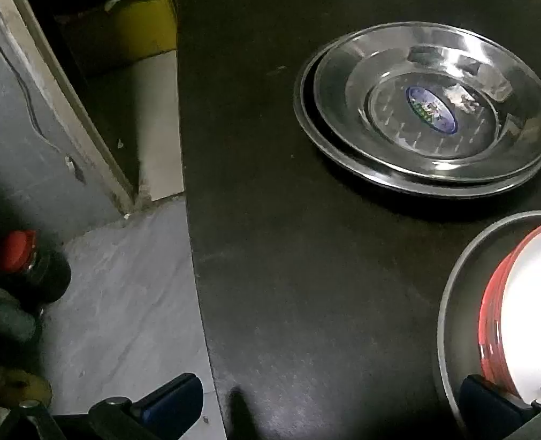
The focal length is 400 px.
Between the black table at column 316, row 256 and the red-capped jar at column 32, row 260, the one lying at greater depth is the red-capped jar.
For the surface at column 279, row 36 versus the surface at column 416, row 224, closer to the camera is the surface at column 416, row 224.
Measured from the camera, the grey floor at column 123, row 299 is 1.074 m away.
Going straight from the black table at column 316, row 256 to the surface at column 145, row 297 covers 0.954 m.
The camera is separated from the surface at column 345, row 332 by 0.188 m.
Between the surface at column 40, row 428 and the surface at column 472, row 40, the more distant from the lens is the surface at column 472, row 40.
